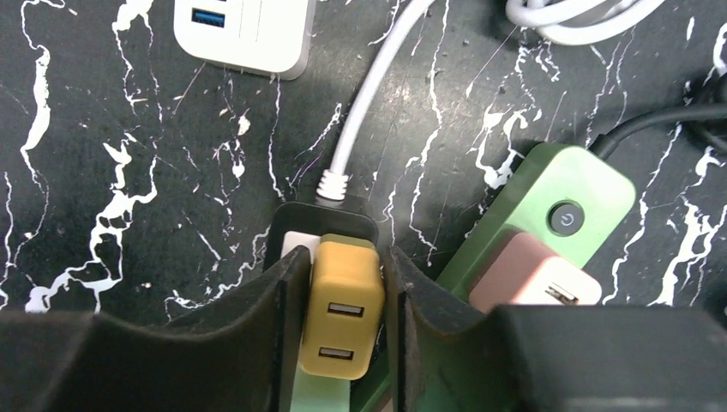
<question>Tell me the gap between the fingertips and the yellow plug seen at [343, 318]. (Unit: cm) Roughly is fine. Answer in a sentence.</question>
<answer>Distance from the claw tips to the yellow plug seen at [343, 318] is estimated at 3 cm.</answer>
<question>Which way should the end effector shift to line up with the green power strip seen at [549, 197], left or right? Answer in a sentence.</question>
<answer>To bring the tool in line with the green power strip seen at [549, 197], nudge it right.</answer>
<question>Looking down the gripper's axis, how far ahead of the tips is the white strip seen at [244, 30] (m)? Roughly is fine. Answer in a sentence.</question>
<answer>The forward distance from the fingertips along the gripper's pointing direction to the white strip seen at [244, 30] is 0.09 m.</answer>
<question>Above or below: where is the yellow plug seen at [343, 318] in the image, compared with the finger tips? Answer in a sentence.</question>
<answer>The yellow plug seen at [343, 318] appears below the finger tips in the image.</answer>
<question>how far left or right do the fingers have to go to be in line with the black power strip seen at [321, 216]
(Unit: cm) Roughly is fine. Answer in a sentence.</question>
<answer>In the left-right direction, the black power strip seen at [321, 216] is displaced from the claw by 1 cm to the left.</answer>
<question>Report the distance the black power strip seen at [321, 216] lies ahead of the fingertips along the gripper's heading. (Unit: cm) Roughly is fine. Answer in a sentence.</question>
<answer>The fingertips would draw even with the black power strip seen at [321, 216] after a forward move of 2 cm.</answer>
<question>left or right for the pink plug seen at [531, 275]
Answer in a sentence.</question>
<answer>The side of the gripper that the pink plug seen at [531, 275] is on is the right.</answer>
